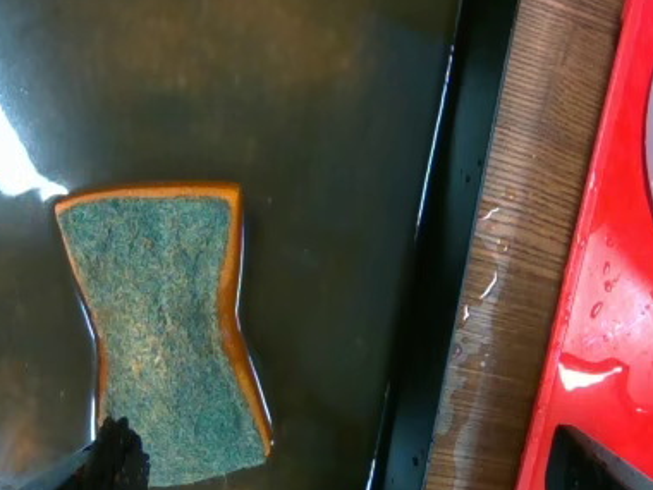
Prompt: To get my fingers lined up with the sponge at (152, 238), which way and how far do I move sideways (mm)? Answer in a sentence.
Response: Seen from the wrist camera, the sponge is offset from the fingertips by 58 mm to the left.

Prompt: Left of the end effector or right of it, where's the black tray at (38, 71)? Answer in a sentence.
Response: To grasp the black tray, the jaws have to slide left.

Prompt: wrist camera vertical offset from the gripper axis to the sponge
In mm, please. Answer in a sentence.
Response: In the wrist camera image, the vertical offset of the sponge from the gripper's pointing line is 4 mm up.

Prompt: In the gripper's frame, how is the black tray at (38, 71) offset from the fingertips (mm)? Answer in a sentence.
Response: Shift 98 mm to the left, 48 mm up and 115 mm forward.

